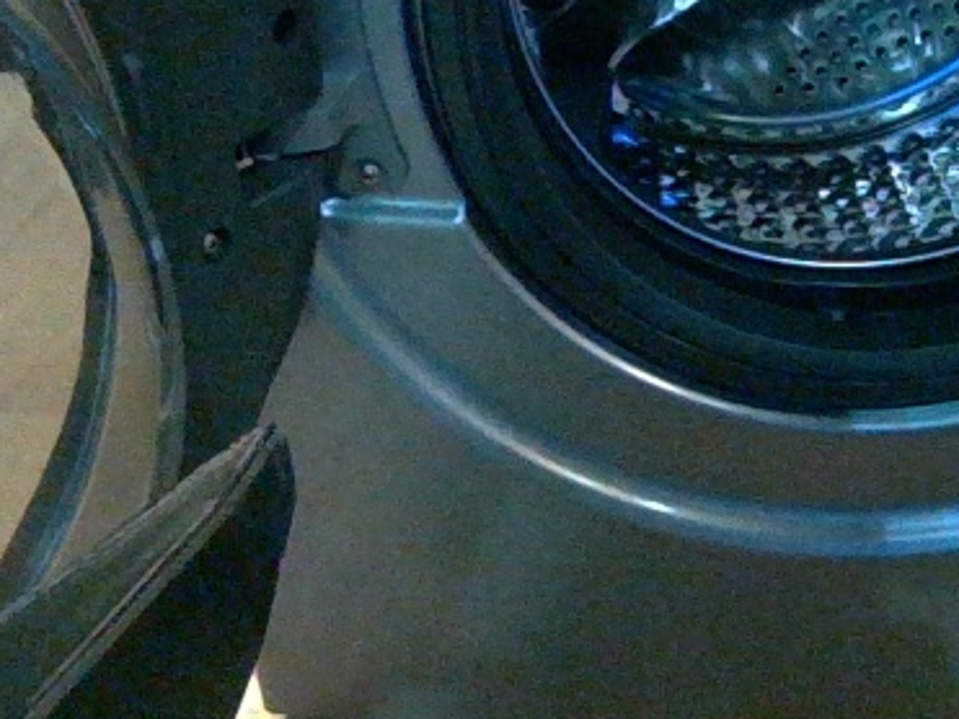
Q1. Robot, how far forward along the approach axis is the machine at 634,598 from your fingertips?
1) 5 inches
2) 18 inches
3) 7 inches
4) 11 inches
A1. 4) 11 inches

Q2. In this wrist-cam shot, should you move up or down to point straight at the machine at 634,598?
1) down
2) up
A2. 1) down

